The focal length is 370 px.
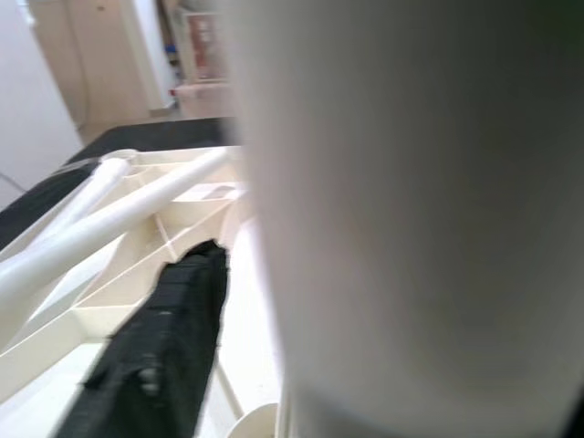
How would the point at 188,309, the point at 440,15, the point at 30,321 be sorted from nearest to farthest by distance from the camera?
the point at 440,15, the point at 188,309, the point at 30,321

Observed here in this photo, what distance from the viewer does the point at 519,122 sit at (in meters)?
0.045

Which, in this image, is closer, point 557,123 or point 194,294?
point 557,123

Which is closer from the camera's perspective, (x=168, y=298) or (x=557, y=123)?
(x=557, y=123)

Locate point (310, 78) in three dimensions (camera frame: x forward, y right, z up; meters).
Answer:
(0.052, 0.003, 0.020)

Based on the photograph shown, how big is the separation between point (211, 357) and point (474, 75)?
0.071 meters

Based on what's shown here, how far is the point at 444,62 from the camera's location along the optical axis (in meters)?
0.044

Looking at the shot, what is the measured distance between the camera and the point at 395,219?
54 millimetres

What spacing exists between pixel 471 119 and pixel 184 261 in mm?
73

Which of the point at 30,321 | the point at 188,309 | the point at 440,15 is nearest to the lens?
the point at 440,15

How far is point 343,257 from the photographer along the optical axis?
2.39 inches

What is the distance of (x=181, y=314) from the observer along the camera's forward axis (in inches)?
2.79

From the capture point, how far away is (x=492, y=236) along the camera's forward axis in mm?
51

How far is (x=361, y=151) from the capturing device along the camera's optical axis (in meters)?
0.052

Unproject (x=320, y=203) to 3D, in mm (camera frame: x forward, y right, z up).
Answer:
(58, 4, 2)

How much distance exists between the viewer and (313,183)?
57 mm

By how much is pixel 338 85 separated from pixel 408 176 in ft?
0.051

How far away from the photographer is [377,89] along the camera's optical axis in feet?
0.156

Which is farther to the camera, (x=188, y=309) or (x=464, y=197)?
(x=188, y=309)

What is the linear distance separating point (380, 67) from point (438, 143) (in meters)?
0.012

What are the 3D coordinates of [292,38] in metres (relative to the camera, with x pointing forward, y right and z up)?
(0.052, 0.000, 0.025)

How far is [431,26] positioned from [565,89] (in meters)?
0.018
